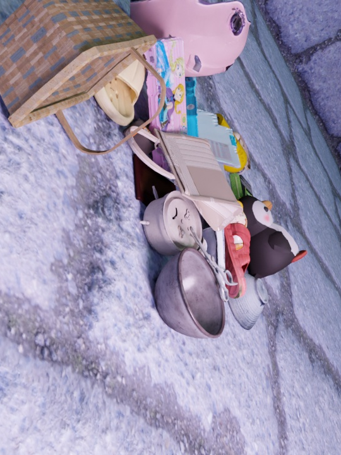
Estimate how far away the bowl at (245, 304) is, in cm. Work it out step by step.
Opposite edges: (262, 280), (236, 320)
Actual span across the view ≈ 9.9 cm
Apparent span = √((262 - 236)² + (320 - 280)²) = 48 px
Focal length ≈ 580 px
Depth = focal length · actual span / apparent span = 580 · 9.9 / 48 = 119.6 cm
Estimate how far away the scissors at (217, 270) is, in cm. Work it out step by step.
Opposite edges: (190, 227), (227, 301)
Actual span across the view ≈ 13.6 cm
Apparent span = √((227 - 190)² + (301 - 227)²) = 83 px
Depth = focal length · actual span / apparent span = 580 · 13.6 / 83 = 95.0 cm
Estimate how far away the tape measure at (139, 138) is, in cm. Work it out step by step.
Opposite edges: (127, 125), (155, 148)
Actual span across the view ≈ 6.2 cm
Apparent span = √((155 - 127)² + (148 - 125)²) = 36 px
Depth = focal length · actual span / apparent span = 580 · 6.2 / 36 = 99.9 cm
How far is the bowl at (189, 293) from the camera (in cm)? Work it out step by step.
Opposite edges: (189, 248), (189, 336)
Actual span across the view ≈ 13.8 cm
Apparent span = 336 - 248 = 88 px
Depth = focal length · actual span / apparent span = 580 · 13.8 / 88 = 91.0 cm
